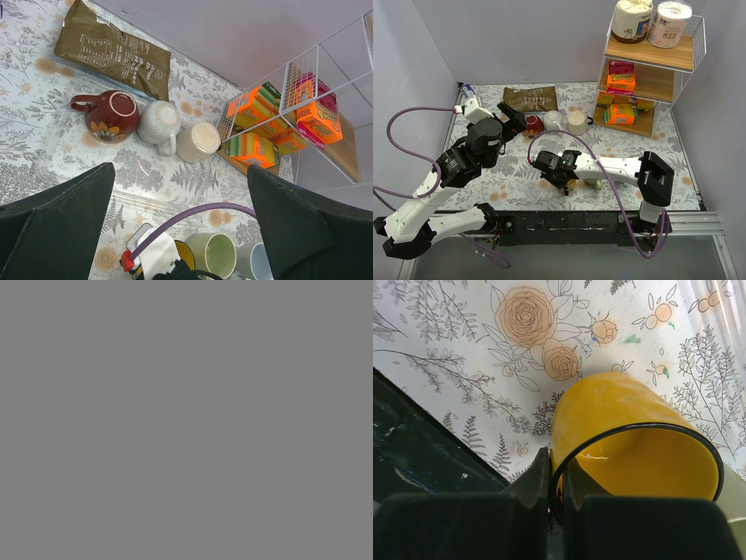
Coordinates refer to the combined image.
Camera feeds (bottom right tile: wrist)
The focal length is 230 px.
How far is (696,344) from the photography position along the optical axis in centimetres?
17.7

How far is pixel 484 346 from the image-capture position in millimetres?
168

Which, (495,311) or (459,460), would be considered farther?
(459,460)

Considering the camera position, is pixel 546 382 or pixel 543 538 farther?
pixel 546 382

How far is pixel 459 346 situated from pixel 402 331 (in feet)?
0.13

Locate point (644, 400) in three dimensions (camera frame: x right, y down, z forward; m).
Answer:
(0.045, -0.012, 0.121)

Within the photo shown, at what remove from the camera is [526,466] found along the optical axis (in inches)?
9.04

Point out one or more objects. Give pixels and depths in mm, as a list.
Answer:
- yellow mug (624,408): 113 mm

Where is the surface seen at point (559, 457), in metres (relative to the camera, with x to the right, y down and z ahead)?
(0.000, 0.017, 0.110)

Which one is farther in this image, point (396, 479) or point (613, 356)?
point (396, 479)

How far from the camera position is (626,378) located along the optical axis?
0.16 meters

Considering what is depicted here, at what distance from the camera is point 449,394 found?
0.18 m

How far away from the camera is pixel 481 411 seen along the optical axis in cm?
19.5

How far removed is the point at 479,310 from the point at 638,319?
0.11 metres

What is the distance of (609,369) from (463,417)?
129 millimetres

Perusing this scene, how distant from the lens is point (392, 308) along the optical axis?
15.2cm

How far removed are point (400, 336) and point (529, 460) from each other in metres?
0.14

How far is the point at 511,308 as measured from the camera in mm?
157
